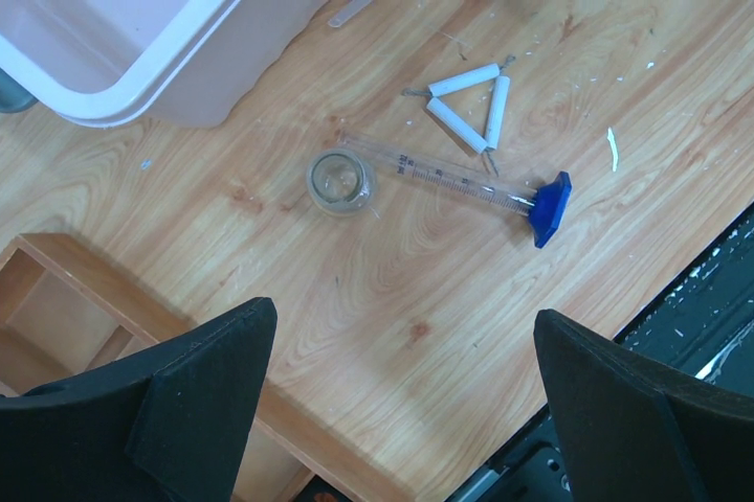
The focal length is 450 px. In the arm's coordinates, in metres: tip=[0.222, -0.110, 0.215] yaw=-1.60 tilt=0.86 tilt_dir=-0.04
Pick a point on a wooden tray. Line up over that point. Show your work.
Wooden tray: pixel (58, 314)
Where the gripper would land: (402, 274)
Offset right in the picture ≈ -0.265 m
Offset up in the picture ≈ -0.035 m
Picture right, in the arm's axes = (cos(yaw), sin(yaw)) = (cos(-1.60), sin(-1.60)) = (-0.029, -1.000)
Picture up, in the arm's axes = (-sin(yaw), cos(yaw)) = (1.000, -0.029)
Move = offset right * picture right + offset up * picture up = -0.265 * (-0.029, -1.000) + (-0.035) * (1.000, -0.029) = (-0.027, 0.266) m
Goal = tip + move = (0.222, -0.110) + (-0.027, 0.266) = (0.195, 0.156) m
Length of the move = sqrt((-0.027)^2 + 0.266^2) = 0.267 m
Lined up before the move (within 0.02 m)? 0.267 >= 0.02, so no
